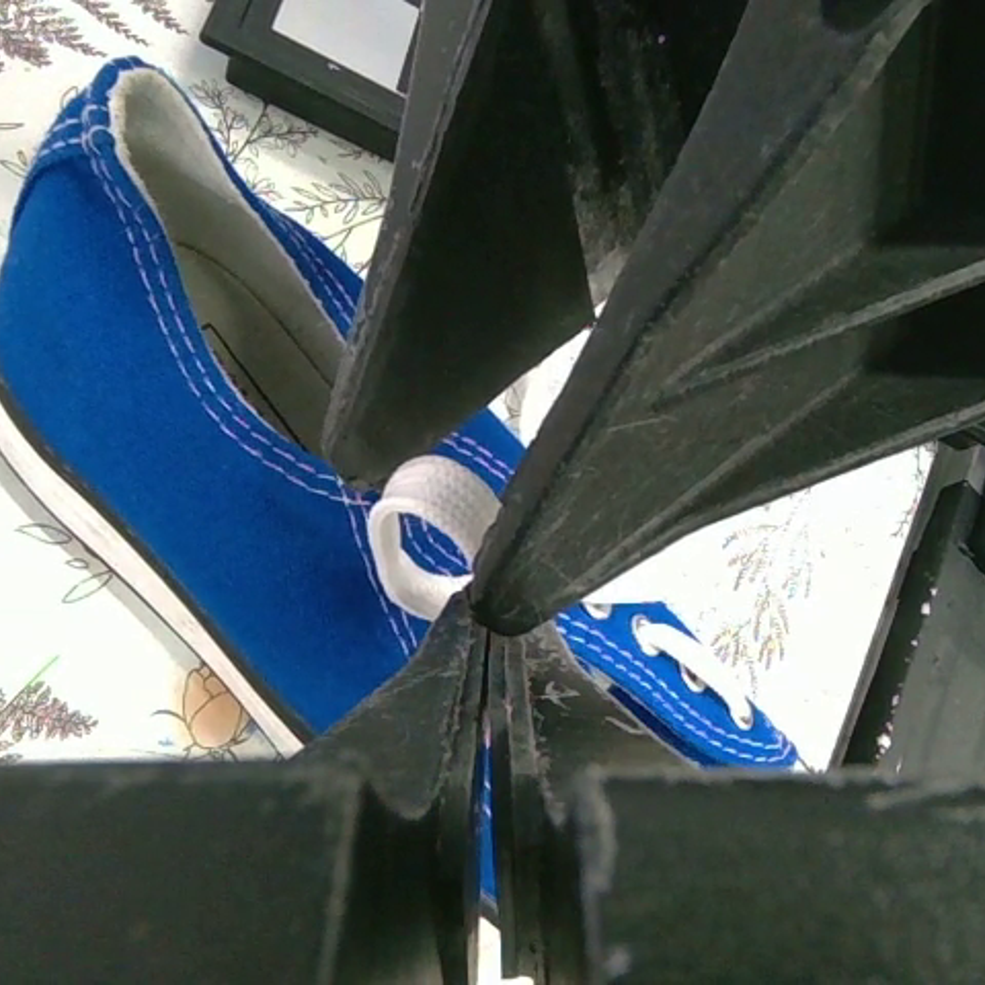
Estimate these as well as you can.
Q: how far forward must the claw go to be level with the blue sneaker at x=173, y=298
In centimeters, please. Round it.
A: 4 cm
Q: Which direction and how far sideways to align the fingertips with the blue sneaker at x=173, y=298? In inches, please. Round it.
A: 2 in to the left
